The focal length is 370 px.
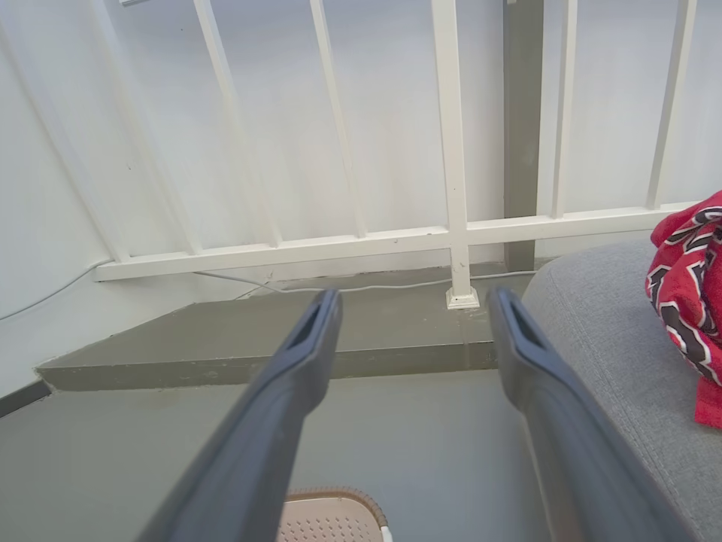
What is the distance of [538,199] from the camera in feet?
2.981

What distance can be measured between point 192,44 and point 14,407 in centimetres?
95.7

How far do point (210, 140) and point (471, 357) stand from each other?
2.741 ft

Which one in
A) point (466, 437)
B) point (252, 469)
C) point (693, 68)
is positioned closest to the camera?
point (252, 469)

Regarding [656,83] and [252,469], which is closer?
[252,469]

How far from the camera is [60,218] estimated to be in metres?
0.863

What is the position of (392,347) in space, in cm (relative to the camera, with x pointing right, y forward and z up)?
(6.6, 74.7, -15.7)

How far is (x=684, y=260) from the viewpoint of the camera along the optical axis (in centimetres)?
21.4

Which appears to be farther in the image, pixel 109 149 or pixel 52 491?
pixel 109 149

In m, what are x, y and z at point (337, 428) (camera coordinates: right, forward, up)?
(-0.043, 0.688, -0.293)

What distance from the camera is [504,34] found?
742 mm

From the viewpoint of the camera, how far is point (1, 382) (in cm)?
89.9

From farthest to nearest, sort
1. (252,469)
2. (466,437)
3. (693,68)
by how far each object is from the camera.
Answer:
(693,68) > (466,437) > (252,469)

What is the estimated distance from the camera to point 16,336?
34.91 inches

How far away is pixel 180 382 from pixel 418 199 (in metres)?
0.731

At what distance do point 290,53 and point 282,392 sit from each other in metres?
0.971

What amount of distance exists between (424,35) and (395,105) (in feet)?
0.529

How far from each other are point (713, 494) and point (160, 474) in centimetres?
78.2

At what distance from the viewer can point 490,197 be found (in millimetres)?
977

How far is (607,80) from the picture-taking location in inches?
31.05

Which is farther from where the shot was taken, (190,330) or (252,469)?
(190,330)

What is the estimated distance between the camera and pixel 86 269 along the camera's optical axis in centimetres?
92.2

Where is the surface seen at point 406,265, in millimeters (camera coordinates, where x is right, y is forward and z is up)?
(133, 1052, 15)
